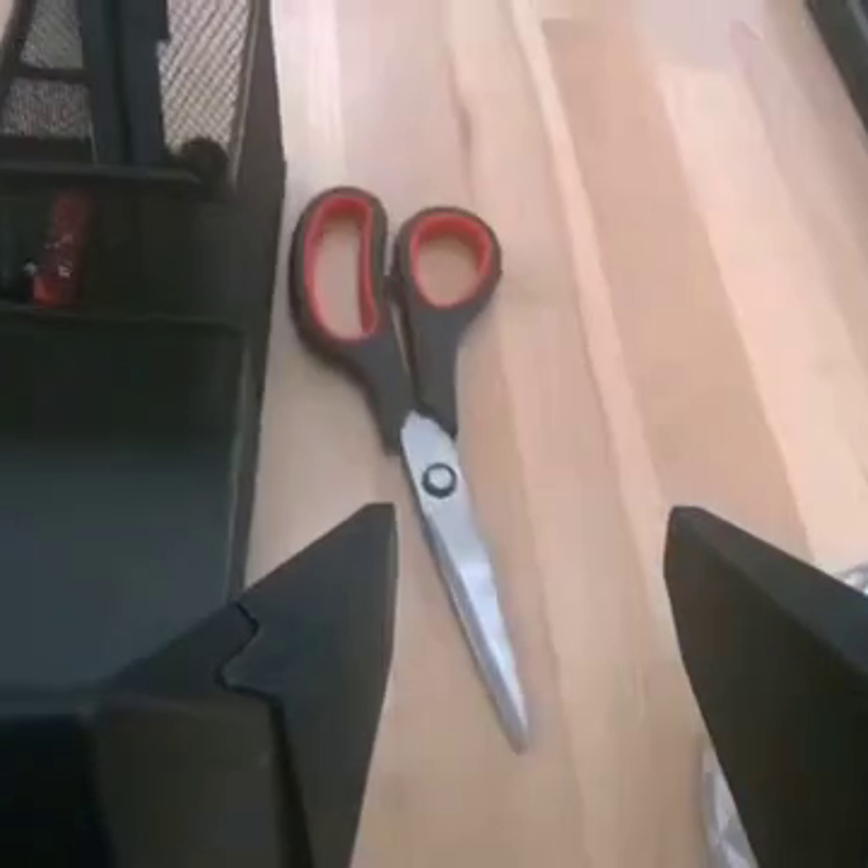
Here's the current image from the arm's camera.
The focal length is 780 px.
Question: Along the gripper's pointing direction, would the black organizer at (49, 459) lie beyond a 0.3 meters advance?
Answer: No.

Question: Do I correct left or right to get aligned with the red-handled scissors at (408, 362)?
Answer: left

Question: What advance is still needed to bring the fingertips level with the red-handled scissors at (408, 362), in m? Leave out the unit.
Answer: 0.157

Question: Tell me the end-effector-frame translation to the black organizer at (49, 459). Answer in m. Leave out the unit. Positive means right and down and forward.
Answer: -0.130, 0.031, 0.113

